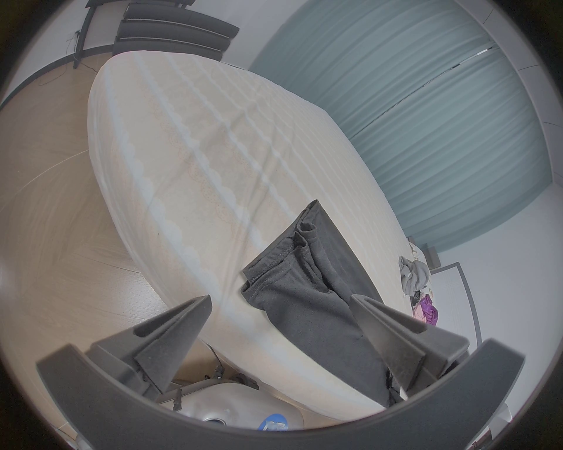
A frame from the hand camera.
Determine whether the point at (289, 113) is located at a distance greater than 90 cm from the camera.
Nope.
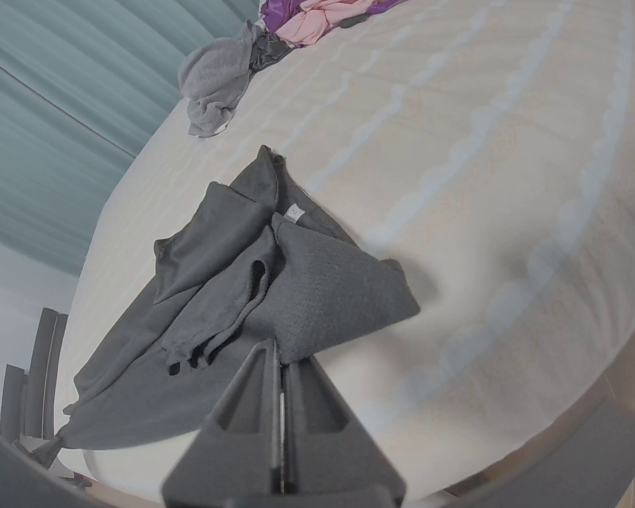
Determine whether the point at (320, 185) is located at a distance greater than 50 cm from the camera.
Nope.
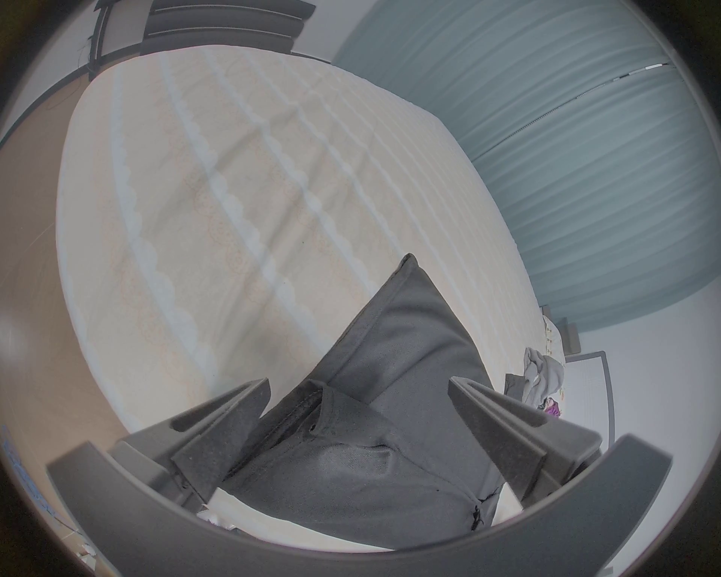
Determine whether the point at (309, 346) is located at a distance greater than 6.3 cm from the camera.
Yep.
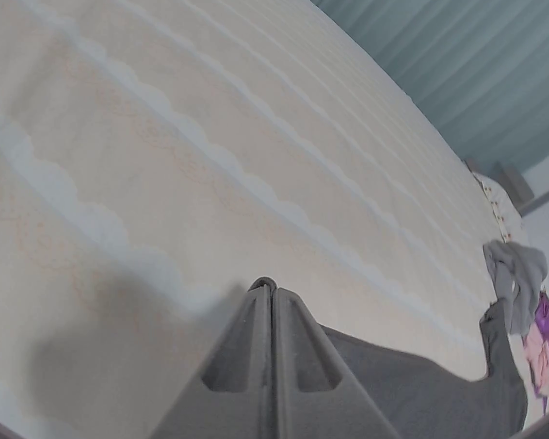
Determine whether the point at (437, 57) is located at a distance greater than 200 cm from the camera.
Nope.
